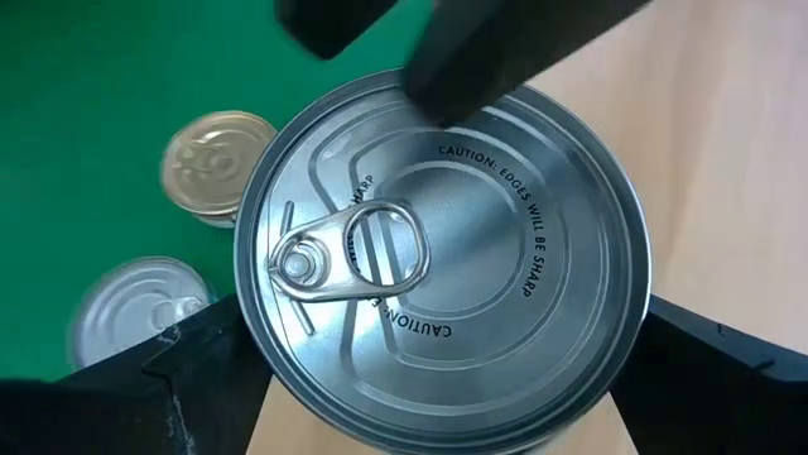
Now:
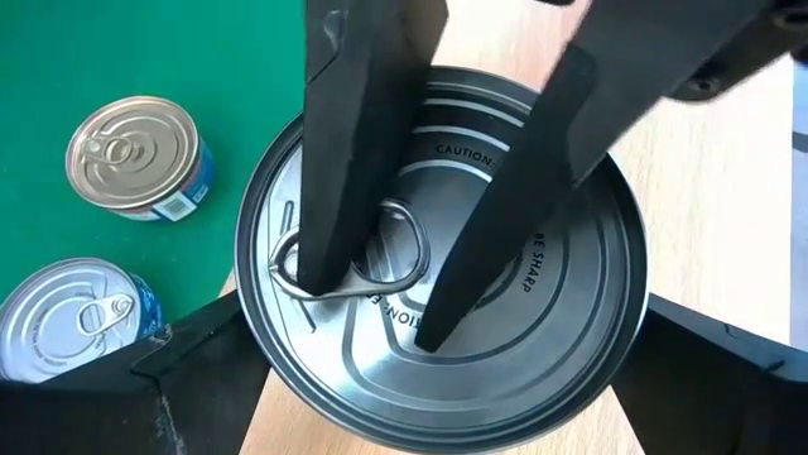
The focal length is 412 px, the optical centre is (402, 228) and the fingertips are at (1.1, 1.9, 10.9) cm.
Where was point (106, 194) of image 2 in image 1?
[194, 199]
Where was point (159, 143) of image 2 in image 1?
[246, 156]
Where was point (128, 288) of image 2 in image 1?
[199, 292]
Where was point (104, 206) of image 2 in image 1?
[189, 210]
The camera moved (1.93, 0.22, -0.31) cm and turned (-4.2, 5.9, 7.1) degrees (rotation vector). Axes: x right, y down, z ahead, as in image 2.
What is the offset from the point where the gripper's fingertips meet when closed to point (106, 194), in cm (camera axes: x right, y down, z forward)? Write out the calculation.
In image 1: (194, 199)
Lens distortion: small
With the camera's turn undone = (194, 199) rotated by (4.2, -5.9, -7.1) degrees = (132, 196)
Disparity in x = 132 - 106 = 26 px
Pixels from centre = 132 - 402 = -270 px
Depth = (focal length * move right - pixels from centre * move ahead) / disparity = (412 * 1.93 - (-270) * (-0.31)) / 26 = (795.16 - 83.7) / 26 = 711.46 / 26 = 27.4 cm
Right of the camera ≈ -20.0 cm
Down from the camera ≈ -2.3 cm
From the fingertips = (right, down, depth) - fingertips = (-20.0, -2.3, 27.4) - (1.1, 1.9, 10.9) = (-21.1, -4.2, 16.5) cm
Would the fingertips close on that exact spot? no
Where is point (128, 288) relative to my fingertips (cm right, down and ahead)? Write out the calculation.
In image 1: (199, 292)
Lens distortion: small, but the parallax is too slight for a reliable depth
Depth ≈ 25.5 cm
Right of the camera ≈ -17.2 cm
Down from the camera ≈ 3.8 cm
From the fingertips = (right, down, depth) - fingertips = (-17.2, 3.8, 25.5) - (1.1, 1.9, 10.9) = (-18.3, 1.9, 14.6) cm
Would the fingertips close on that exact spot? no
